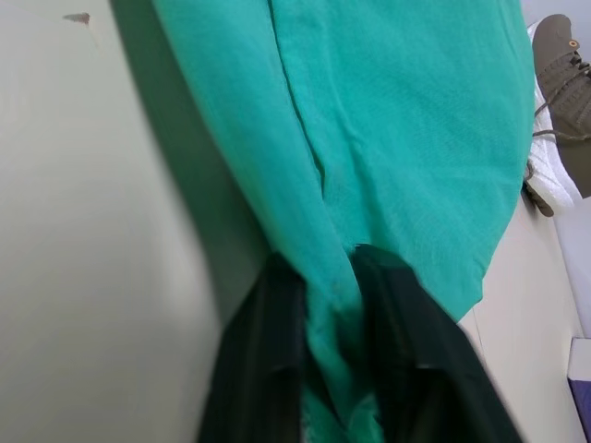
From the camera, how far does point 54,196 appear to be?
76 millimetres

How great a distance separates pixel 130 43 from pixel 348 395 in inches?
3.88

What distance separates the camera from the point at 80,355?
75mm

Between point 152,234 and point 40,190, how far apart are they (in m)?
0.025

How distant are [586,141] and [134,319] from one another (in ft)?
1.550

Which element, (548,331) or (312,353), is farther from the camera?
(548,331)

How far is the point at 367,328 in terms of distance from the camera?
0.236 ft

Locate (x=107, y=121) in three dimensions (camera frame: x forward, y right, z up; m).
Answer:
(0.086, -0.044, 0.024)

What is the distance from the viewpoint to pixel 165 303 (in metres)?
0.087

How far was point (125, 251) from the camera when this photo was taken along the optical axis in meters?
0.084

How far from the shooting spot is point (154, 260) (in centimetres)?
8.7

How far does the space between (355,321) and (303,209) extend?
2.6 centimetres

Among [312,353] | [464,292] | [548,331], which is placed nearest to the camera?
[312,353]

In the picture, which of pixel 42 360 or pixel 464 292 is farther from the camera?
pixel 464 292

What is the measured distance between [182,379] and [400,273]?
0.056 m

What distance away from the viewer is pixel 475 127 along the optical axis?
137mm

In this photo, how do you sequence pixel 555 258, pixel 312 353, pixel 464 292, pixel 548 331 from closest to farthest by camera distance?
pixel 312 353 < pixel 464 292 < pixel 548 331 < pixel 555 258

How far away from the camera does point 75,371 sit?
7.4 cm

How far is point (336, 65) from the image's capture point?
0.108 metres

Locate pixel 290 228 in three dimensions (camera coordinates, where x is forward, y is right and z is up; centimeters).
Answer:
(7.8, 0.0, -0.1)

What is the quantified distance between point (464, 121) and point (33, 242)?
0.139 metres

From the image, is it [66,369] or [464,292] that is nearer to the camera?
[66,369]

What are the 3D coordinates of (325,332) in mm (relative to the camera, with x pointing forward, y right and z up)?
(72, 7, -22)
